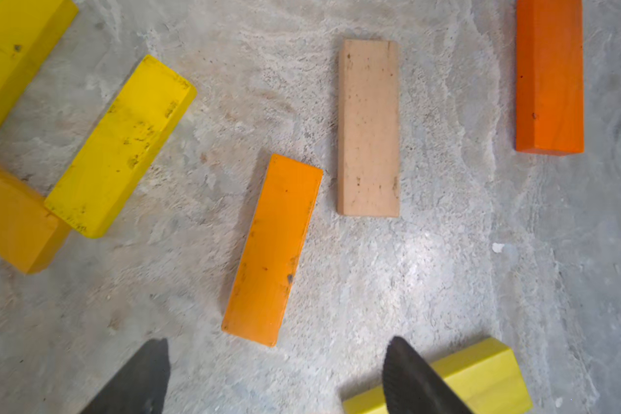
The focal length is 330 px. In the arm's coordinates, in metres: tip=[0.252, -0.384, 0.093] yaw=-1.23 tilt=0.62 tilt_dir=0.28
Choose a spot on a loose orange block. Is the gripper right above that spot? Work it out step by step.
Loose orange block: at (273, 251)
Where the gripper would land: (270, 292)
Gap right in the image ~ 0.001 m
Gap up in the image ~ 0.019 m
Image right, in the arm's axes = (cos(yaw), sin(yaw)) = (cos(-1.23), sin(-1.23)) = (0.334, -0.942)
Image up, in the arm's axes = (-sin(yaw), cos(yaw)) = (0.942, 0.334)
Move = gap right * image right + gap up * image up = 0.001 * (0.334, -0.942) + 0.019 * (0.942, 0.334) = (0.018, 0.005) m
New position = tip + move = (0.252, -0.384) + (0.018, 0.005) = (0.270, -0.379) m
Distance to move = sqrt(0.018**2 + 0.005**2) = 0.019 m
Lined up (within 0.02 m)? 0.019 < 0.02, so yes
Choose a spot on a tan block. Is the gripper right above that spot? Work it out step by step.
Tan block: at (369, 129)
Where the gripper would land: (270, 292)
Gap right in the image ~ 0.051 m
Gap up in the image ~ 0.076 m
Image right, in the arm's axes = (cos(yaw), sin(yaw)) = (cos(-1.23), sin(-1.23)) = (0.334, -0.942)
Image up, in the arm's axes = (-sin(yaw), cos(yaw)) = (0.942, 0.334)
Move = gap right * image right + gap up * image up = 0.051 * (0.334, -0.942) + 0.076 * (0.942, 0.334) = (0.089, -0.023) m
New position = tip + move = (0.252, -0.384) + (0.089, -0.023) = (0.341, -0.407) m
Distance to move = sqrt(0.089**2 + (-0.023)**2) = 0.092 m
Lined up (within 0.02 m)? 0.092 >= 0.02, so no
